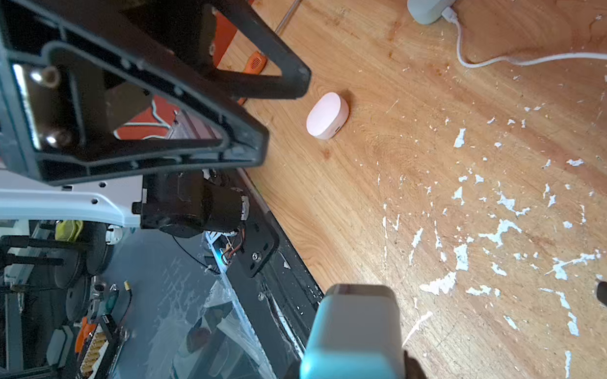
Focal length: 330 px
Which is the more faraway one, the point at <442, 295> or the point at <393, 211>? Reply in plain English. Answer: Looking at the point at <442, 295> and the point at <393, 211>, the one further back is the point at <393, 211>.
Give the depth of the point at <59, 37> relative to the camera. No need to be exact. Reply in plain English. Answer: From the viewpoint of this photo, the point at <59, 37> is 112 mm away.
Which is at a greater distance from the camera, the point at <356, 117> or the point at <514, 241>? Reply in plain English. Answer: Checking the point at <356, 117> against the point at <514, 241>, the farther from the camera turns out to be the point at <356, 117>.
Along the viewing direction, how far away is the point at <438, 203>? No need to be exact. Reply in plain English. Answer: The point at <438, 203> appears at a camera distance of 323 mm.
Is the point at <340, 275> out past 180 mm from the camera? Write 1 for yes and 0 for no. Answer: 1
